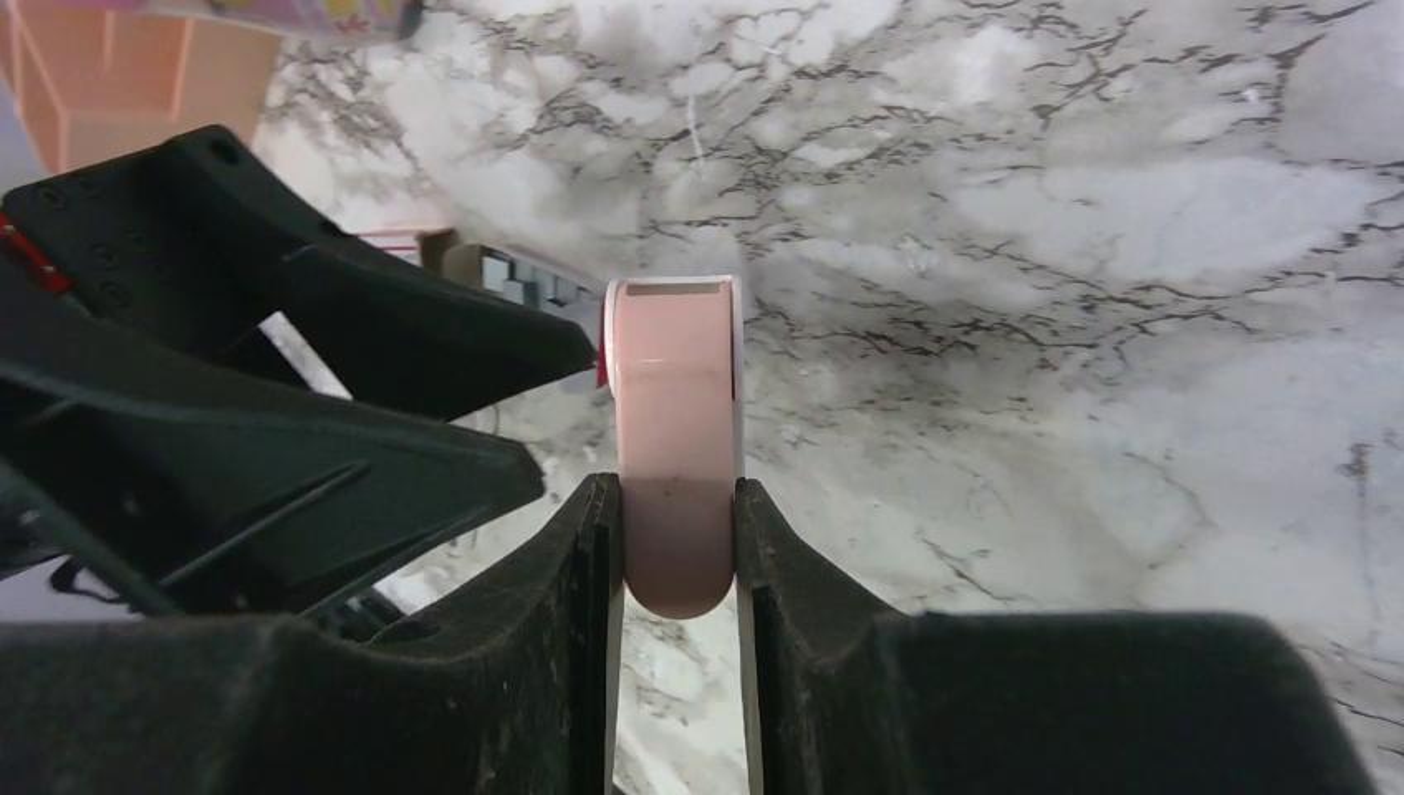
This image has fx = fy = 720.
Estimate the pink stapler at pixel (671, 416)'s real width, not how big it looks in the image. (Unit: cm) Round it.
2 centimetres
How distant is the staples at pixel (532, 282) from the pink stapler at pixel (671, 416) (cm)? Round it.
16 centimetres
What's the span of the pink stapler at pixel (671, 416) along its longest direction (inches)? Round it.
3 inches
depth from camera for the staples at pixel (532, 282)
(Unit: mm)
278 millimetres
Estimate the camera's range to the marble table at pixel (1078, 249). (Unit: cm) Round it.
16 centimetres
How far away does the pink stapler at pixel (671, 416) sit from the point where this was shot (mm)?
134 millimetres
